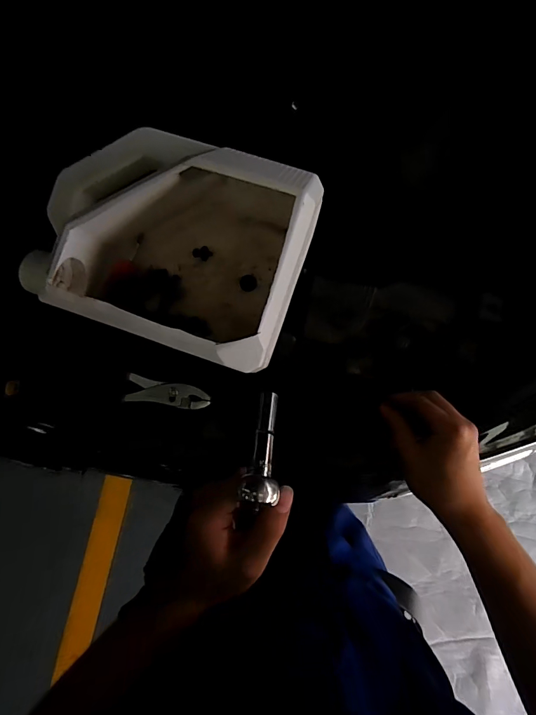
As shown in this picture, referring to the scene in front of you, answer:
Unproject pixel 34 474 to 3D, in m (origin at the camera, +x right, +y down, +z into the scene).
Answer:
(-0.302, 0.152, 0.493)

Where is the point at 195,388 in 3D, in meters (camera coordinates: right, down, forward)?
(-0.087, 0.037, 0.457)

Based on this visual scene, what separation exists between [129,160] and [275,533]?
397mm

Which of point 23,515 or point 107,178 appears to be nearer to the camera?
point 107,178

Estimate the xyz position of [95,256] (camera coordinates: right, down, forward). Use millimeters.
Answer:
(-199, -116, 441)

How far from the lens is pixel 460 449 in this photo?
342 millimetres

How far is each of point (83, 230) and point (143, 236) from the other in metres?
0.07

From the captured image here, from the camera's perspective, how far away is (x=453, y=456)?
0.34 meters

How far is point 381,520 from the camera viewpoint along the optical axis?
1.28m

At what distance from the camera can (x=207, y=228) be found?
459 millimetres

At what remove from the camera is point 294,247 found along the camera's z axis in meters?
0.35

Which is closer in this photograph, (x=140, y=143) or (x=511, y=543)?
(x=511, y=543)

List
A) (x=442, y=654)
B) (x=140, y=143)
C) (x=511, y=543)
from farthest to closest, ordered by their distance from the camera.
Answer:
(x=442, y=654), (x=140, y=143), (x=511, y=543)

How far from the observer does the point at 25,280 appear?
40.3 cm

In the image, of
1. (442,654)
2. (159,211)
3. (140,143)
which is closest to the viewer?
(140,143)

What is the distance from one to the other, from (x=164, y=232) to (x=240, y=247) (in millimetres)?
93

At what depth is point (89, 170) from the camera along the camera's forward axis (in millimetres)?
406

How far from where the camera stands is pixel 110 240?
443mm

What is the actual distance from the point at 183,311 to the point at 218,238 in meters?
0.10

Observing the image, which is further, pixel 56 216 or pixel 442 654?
pixel 442 654

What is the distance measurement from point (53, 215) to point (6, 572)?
1.337 ft

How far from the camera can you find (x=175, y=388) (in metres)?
0.46

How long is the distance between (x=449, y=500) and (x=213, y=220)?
39.2 cm
